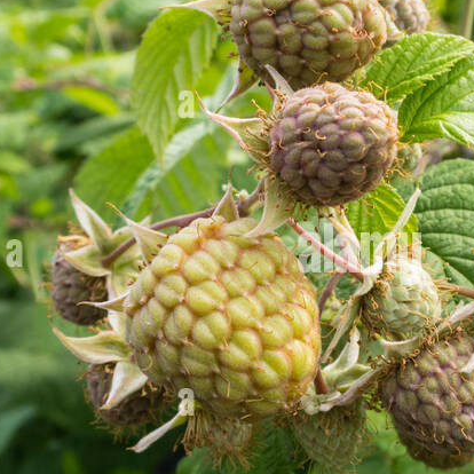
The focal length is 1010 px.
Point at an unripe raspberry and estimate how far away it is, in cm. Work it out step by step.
Pixel: (226, 320)
Edges: (156, 255), (307, 389)
Size in the image = √((307 - 156)² + (389 - 255)²) = 202 px
Actual size ≈ 1.9 cm
Depth = focal length · actual size / size in the image = 1010 · 1.9 / 202 = 9.5 cm
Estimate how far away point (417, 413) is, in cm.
10.0
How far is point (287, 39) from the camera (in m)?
0.098
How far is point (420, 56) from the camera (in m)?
0.107
